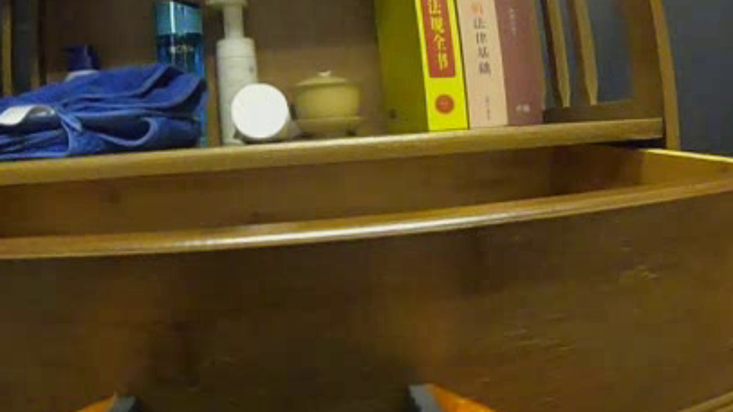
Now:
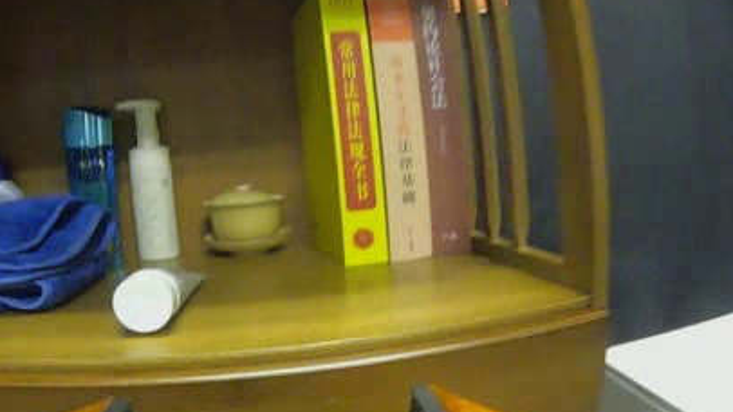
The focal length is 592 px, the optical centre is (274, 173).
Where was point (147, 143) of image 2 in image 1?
[233, 34]
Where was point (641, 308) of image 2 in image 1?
hidden
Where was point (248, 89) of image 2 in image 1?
out of view
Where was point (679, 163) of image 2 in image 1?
[725, 108]
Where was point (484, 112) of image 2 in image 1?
out of view
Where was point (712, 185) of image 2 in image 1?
out of view
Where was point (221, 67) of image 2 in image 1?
out of view
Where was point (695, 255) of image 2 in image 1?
out of view
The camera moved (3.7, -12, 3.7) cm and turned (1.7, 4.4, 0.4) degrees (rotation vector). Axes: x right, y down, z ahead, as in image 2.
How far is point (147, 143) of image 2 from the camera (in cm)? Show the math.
Match in image 1: (233, 34)
Lens distortion: too large to triangulate
Depth by eye ≈ 60.5 cm
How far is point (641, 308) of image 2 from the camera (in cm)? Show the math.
Match in image 1: hidden, so can't triangulate
Depth by eye ≈ 110.6 cm
